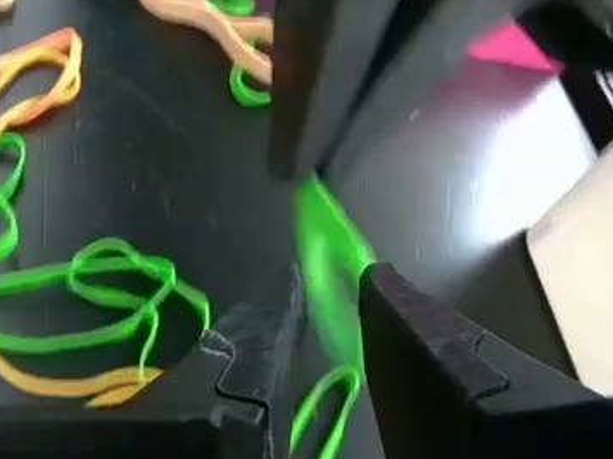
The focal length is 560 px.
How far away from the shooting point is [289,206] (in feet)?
0.855

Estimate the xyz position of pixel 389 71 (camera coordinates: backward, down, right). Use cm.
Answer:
(-10.9, -3.1, 1.6)

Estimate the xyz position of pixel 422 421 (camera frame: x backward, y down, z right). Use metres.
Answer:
(-0.076, 0.025, 0.015)

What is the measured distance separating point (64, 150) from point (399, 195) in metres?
0.164

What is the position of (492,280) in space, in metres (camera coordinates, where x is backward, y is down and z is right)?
(-0.292, 0.025, 0.095)

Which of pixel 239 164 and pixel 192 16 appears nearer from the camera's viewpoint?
pixel 239 164

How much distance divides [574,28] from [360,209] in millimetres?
134

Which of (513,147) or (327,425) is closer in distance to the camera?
(327,425)

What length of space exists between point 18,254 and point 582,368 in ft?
0.834

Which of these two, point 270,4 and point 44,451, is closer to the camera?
point 44,451

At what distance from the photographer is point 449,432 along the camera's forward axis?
6.7 cm

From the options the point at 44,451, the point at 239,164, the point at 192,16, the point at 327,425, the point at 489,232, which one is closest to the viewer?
the point at 44,451

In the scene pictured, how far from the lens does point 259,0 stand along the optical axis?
1.089 ft

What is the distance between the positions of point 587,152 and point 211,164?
0.923ft

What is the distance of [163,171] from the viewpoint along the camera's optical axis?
242 mm

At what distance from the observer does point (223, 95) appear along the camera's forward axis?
0.917 ft

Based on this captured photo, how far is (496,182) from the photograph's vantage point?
33.5 cm

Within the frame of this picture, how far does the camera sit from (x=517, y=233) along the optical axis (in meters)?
0.318

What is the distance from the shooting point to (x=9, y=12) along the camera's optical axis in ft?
0.821

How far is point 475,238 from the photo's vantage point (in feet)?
0.993

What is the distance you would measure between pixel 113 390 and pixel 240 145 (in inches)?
5.03

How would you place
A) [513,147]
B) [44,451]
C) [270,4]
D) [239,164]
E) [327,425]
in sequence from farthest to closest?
[513,147], [270,4], [239,164], [327,425], [44,451]

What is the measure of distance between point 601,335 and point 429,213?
0.320ft
